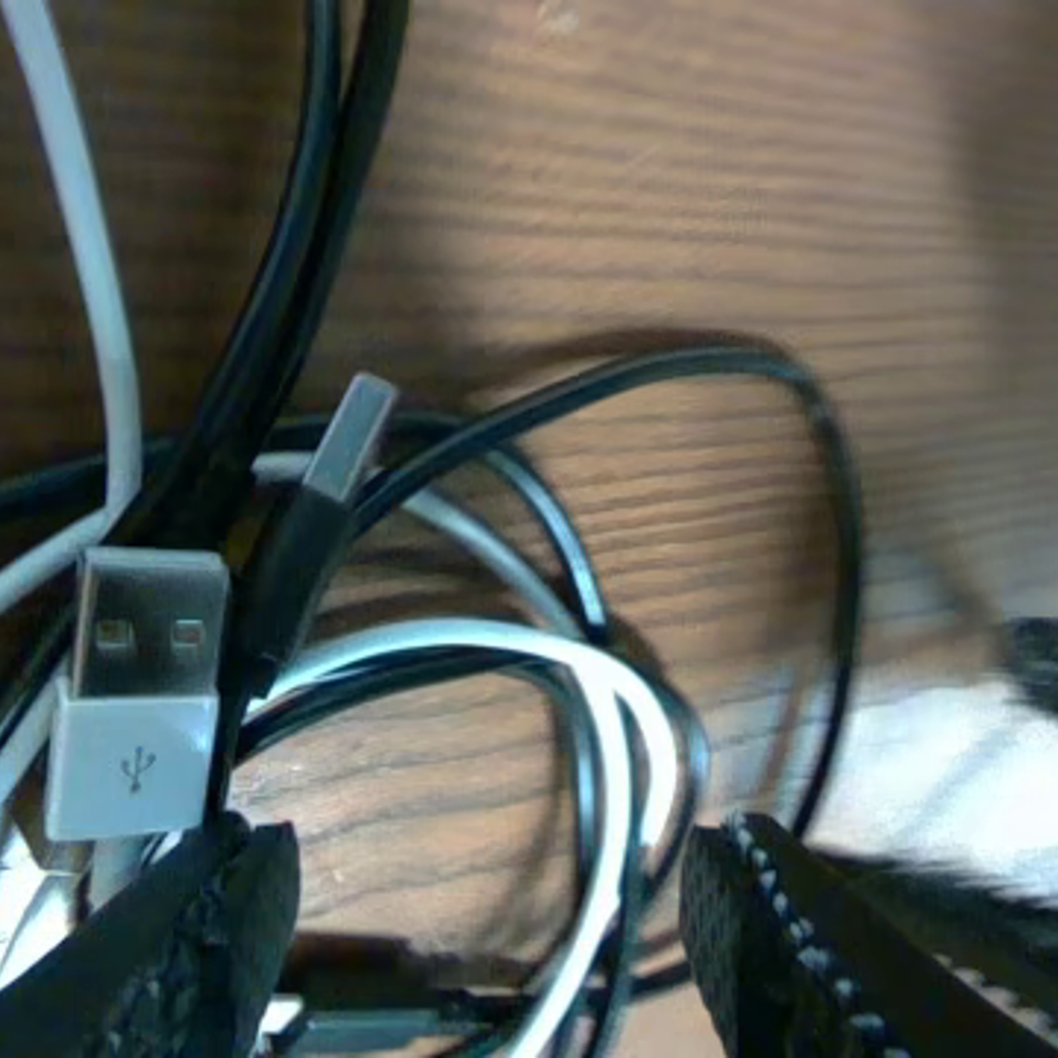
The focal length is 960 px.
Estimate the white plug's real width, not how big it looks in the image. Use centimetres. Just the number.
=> 1.4
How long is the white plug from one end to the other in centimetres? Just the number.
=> 2.8
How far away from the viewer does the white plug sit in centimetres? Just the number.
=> 9.1
